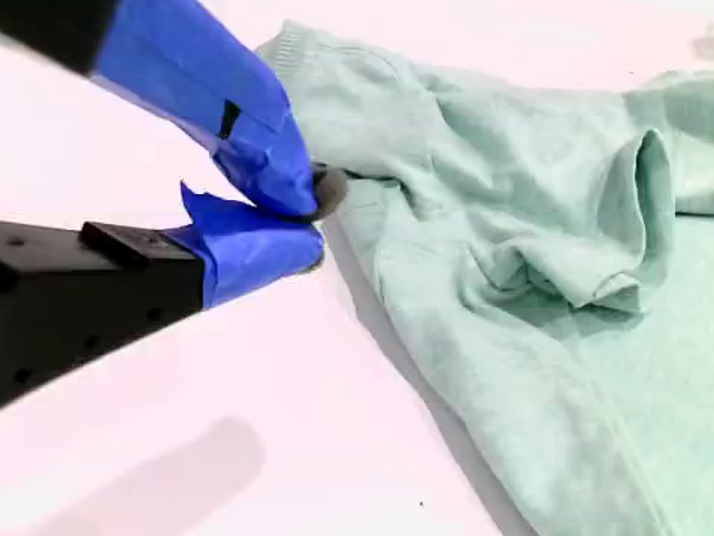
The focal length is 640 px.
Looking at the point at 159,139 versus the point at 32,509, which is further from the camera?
the point at 159,139

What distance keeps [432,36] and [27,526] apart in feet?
1.187

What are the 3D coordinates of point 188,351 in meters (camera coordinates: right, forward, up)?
(-0.048, 0.188, -0.026)

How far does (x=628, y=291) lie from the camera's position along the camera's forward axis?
195mm

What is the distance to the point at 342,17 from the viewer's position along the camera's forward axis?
435 mm

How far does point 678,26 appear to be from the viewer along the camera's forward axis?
42.5cm

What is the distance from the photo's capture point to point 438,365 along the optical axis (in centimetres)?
17.8

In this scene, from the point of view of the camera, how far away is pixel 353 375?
18.1 cm

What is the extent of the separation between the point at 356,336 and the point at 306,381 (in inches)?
0.88

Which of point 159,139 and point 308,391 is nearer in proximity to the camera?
point 308,391

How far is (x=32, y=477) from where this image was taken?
15.7cm

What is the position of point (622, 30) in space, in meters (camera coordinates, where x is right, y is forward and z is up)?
(0.175, 0.417, 0.173)

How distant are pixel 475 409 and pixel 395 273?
56 millimetres

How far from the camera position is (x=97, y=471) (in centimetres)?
15.8

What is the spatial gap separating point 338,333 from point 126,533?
77 mm

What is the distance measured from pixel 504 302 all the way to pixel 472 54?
0.784ft

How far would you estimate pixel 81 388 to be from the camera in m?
0.178

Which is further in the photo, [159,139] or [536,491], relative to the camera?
[159,139]

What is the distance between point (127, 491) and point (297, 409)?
44mm

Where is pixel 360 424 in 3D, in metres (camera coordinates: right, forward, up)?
(0.001, 0.168, -0.045)

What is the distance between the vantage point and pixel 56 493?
153 millimetres
